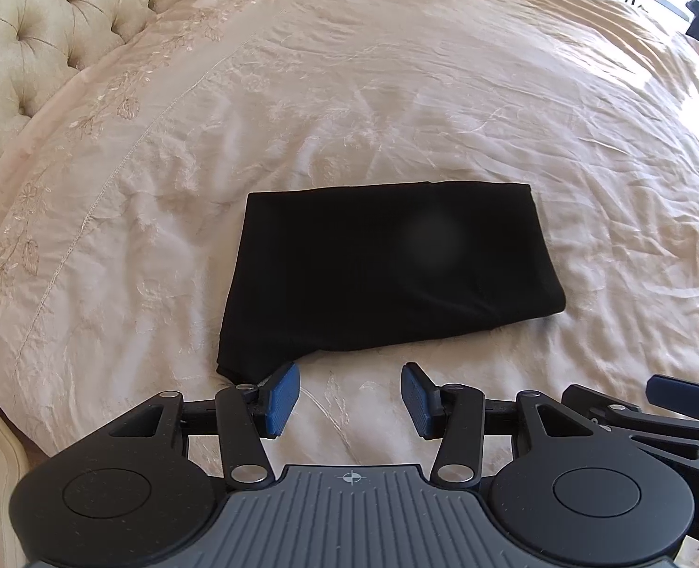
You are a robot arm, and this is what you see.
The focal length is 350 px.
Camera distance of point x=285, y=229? approximately 36.2 cm
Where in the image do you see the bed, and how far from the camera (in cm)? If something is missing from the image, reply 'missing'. x=448, y=95, 47.4 cm
